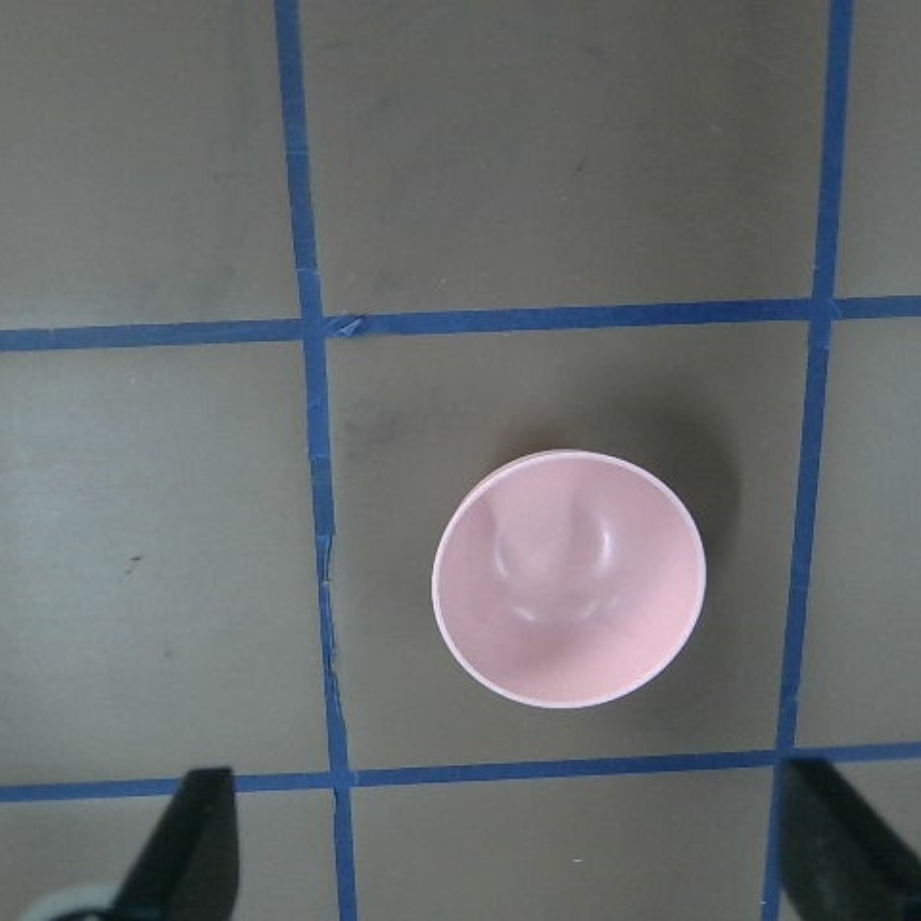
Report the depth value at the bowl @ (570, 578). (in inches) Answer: 17.3 inches
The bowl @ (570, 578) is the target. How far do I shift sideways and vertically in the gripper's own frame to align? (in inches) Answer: 2.0 inches right, then 1.1 inches down
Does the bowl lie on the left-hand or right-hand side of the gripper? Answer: Right
